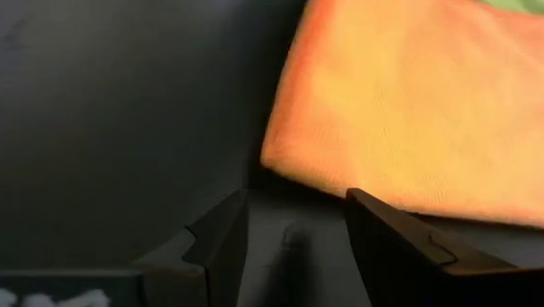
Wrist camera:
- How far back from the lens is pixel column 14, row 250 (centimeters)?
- Approximately 9.4 cm
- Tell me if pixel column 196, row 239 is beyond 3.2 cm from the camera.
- Yes
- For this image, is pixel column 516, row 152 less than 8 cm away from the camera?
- No
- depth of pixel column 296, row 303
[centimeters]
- Approximately 11.2 cm
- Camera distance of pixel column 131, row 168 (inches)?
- Approximately 4.6 in
